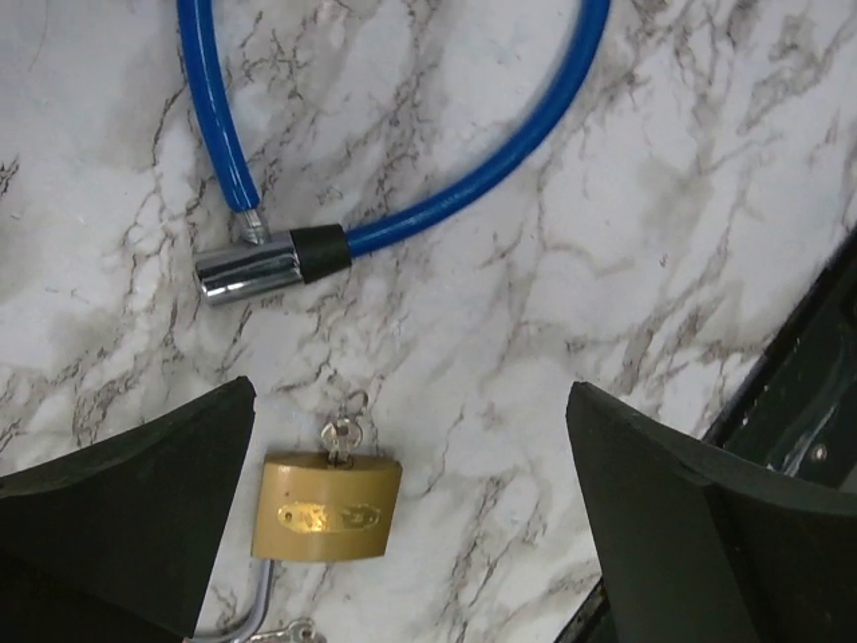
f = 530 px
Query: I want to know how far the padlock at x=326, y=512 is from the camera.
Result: The range from the camera to the padlock at x=326, y=512 is 0.248 m.
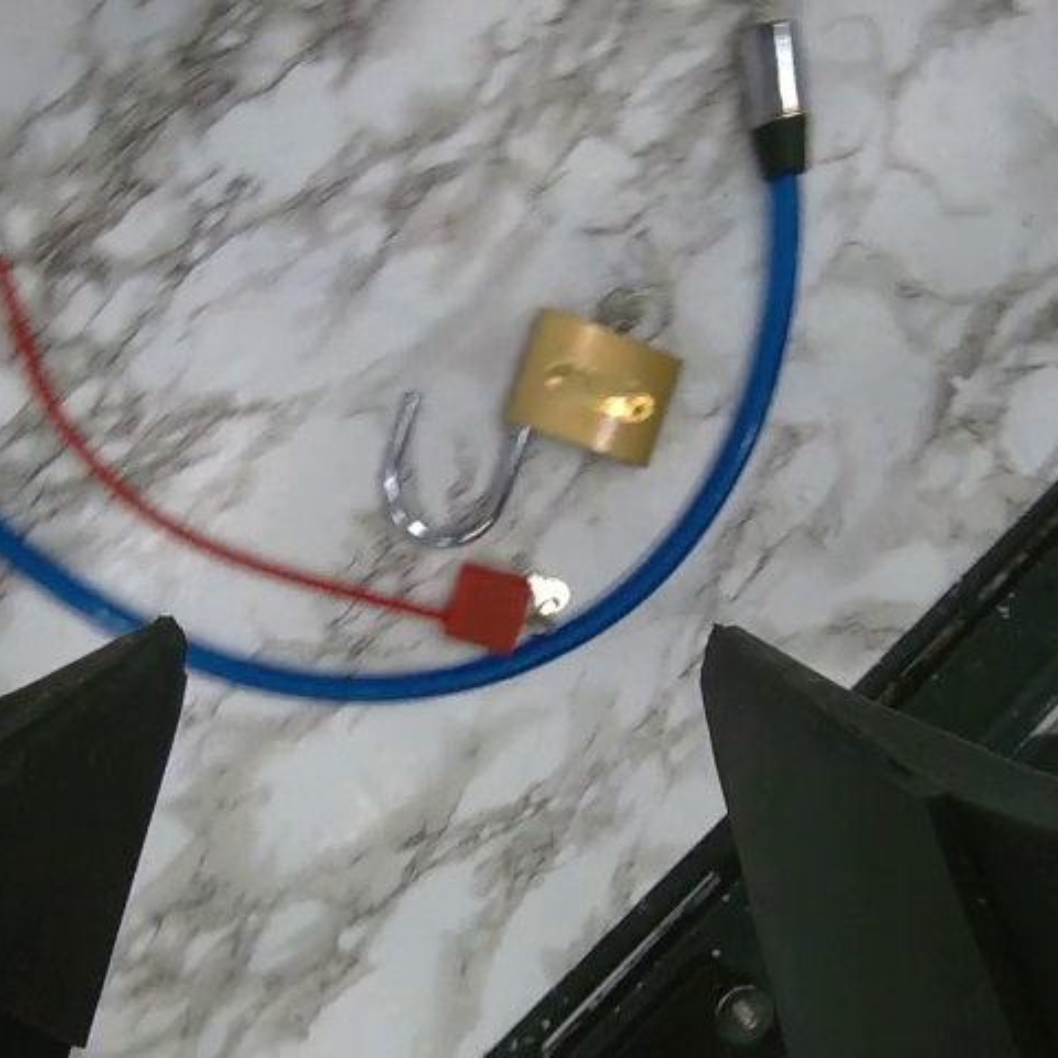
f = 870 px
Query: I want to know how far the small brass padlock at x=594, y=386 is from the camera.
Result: The range from the camera to the small brass padlock at x=594, y=386 is 0.365 m.
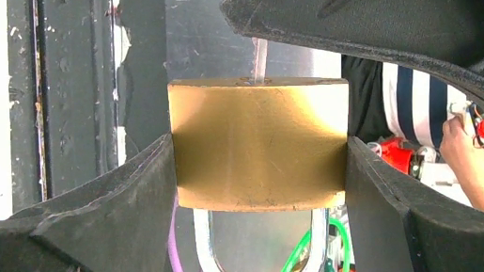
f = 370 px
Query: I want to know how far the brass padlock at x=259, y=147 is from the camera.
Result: The range from the camera to the brass padlock at x=259, y=147 is 0.132 m.
